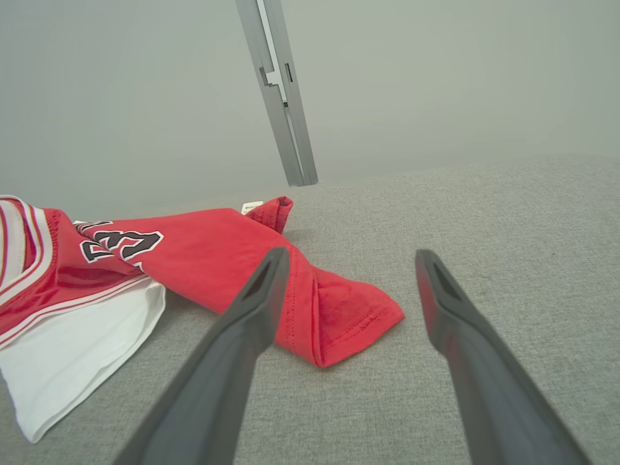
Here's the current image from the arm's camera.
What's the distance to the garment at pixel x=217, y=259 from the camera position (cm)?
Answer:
About 25.9 centimetres from the camera.
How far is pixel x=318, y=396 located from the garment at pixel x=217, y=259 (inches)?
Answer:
It comes to 5.1 inches.
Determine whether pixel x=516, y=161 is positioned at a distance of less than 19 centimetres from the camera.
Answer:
no
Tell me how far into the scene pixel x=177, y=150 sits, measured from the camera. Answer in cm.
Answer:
Looks like 77.5 centimetres.
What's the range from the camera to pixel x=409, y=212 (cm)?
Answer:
33.4 centimetres.
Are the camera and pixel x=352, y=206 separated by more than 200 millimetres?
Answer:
yes
